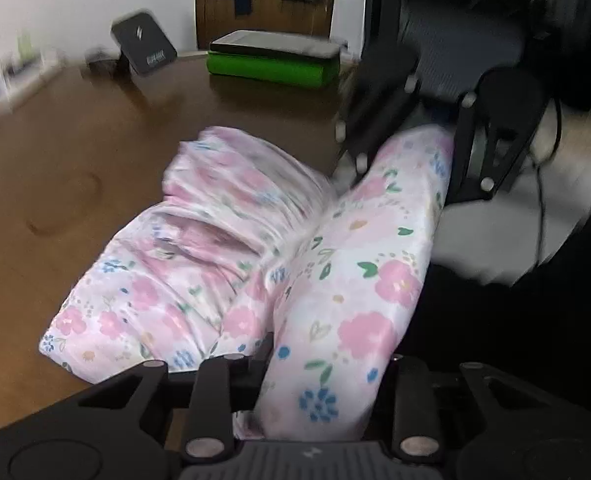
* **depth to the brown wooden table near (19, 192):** 0.30 meters
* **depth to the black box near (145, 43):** 0.39 meters
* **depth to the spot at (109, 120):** 0.37 meters
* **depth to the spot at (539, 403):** 0.06 meters
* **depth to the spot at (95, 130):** 0.36 meters
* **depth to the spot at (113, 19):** 0.80 meters
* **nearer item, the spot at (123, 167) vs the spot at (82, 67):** the spot at (123, 167)
